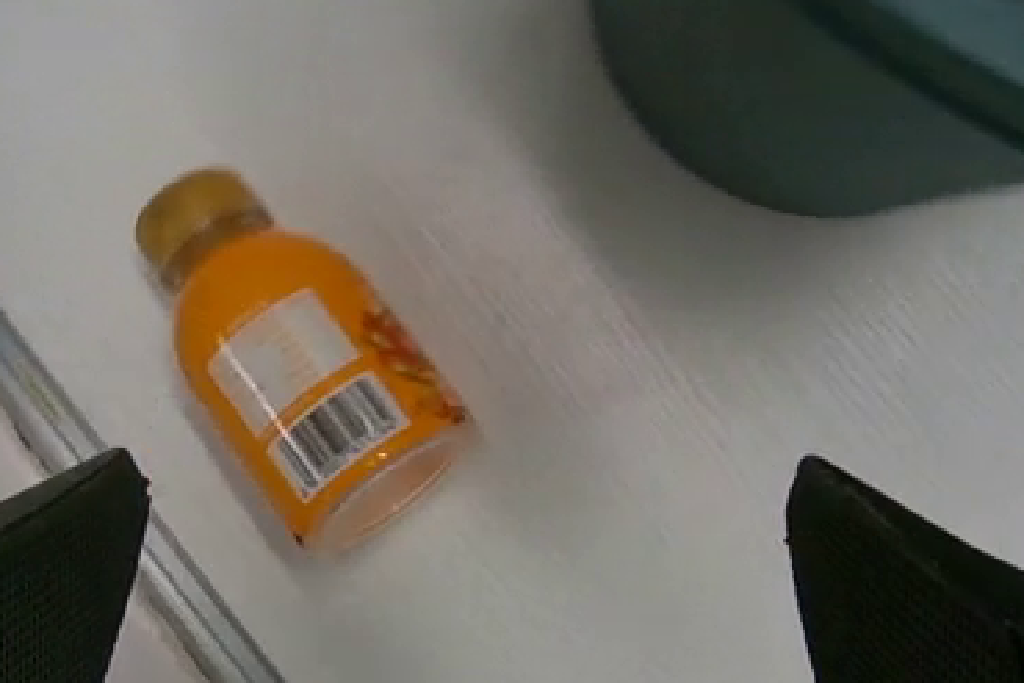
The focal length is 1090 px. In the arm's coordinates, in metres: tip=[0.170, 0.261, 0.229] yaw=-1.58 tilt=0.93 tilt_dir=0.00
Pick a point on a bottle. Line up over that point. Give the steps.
Bottle: at (319, 391)
Where the gripper would land: (497, 432)
Error right in the picture ≈ -0.048 m
Error up in the picture ≈ 0.013 m
Picture right, in the arm's axes = (cos(yaw), sin(yaw)) = (cos(-1.58), sin(-1.58)) = (-0.009, -1.000)
Picture up, in the arm's axes = (-sin(yaw), cos(yaw)) = (1.000, -0.009)
Move = error right × picture right + error up × picture up = -0.048 × (-0.009, -1.000) + 0.013 × (1.000, -0.009) = (0.013, 0.048) m
Target = tip + move = (0.170, 0.261) + (0.013, 0.048) = (0.183, 0.309) m
Length of the move = √(0.013² + 0.048²) = 0.050 m
Lined up to begin with (within 0.02 m)? 0.050 ≥ 0.02, so no
